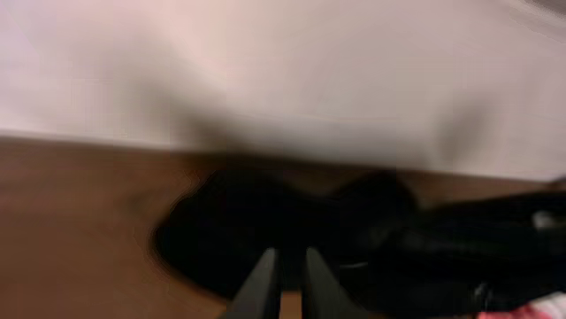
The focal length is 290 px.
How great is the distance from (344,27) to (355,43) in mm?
28

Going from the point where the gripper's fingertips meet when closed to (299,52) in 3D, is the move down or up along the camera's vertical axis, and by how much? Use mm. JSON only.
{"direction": "up", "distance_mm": 165}

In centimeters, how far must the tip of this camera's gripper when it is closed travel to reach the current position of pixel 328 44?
30.9

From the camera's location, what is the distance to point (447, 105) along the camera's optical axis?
47.2 cm

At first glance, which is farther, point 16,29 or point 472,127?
point 472,127

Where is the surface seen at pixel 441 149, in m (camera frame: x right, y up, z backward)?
(0.325, 0.022, -0.596)

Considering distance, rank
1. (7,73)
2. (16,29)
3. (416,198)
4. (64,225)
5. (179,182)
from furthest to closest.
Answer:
(416,198)
(179,182)
(64,225)
(7,73)
(16,29)

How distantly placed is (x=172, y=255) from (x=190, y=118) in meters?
0.199

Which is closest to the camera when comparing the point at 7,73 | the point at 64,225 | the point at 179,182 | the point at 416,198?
the point at 7,73

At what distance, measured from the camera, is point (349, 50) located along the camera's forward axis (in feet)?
1.172

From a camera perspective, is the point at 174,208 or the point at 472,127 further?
the point at 472,127

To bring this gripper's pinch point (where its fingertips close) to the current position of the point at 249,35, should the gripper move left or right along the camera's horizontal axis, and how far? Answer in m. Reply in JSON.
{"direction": "left", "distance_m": 0.040}

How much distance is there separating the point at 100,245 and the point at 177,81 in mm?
239

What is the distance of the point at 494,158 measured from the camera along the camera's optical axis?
66.1 centimetres

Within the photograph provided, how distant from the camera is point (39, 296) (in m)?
0.330

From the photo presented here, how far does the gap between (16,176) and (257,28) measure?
0.377 meters

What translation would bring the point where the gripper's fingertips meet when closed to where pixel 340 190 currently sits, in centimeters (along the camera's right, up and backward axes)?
(10.7, -2.4, -46.2)

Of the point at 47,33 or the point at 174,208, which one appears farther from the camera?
the point at 174,208

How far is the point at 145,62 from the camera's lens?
13.35 inches

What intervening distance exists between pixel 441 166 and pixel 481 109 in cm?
19.9

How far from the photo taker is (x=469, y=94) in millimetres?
454

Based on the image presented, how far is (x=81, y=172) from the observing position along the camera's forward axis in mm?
414

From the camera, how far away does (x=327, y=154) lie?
562mm

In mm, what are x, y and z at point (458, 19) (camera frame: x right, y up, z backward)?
(204, 165, -336)

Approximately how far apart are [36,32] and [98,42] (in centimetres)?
5.6

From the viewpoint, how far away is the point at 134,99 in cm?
38.6

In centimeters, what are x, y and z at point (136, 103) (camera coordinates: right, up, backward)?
(-20.5, 7.8, -39.3)
